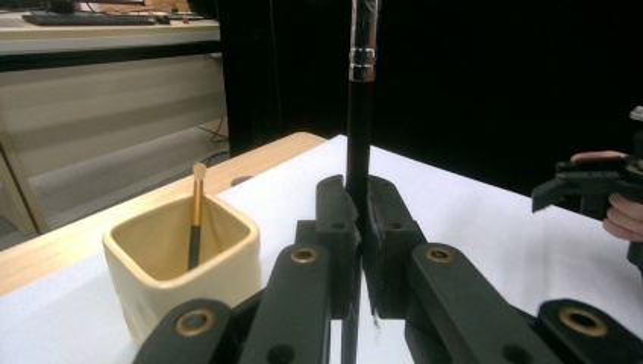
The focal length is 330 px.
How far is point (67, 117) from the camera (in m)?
1.224
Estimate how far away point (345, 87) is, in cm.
124.1
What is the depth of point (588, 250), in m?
0.423
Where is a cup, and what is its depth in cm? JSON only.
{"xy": [182, 257], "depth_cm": 27.3}
